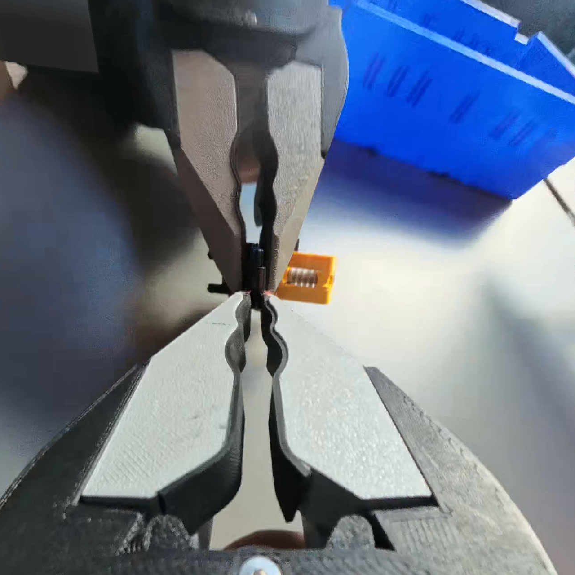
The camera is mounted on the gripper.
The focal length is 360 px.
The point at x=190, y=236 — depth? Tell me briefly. Somewhere near 9.4 inches.
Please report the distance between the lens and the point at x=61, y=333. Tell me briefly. About 6.6 inches from the camera.
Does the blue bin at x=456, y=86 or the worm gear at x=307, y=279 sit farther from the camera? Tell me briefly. The blue bin.
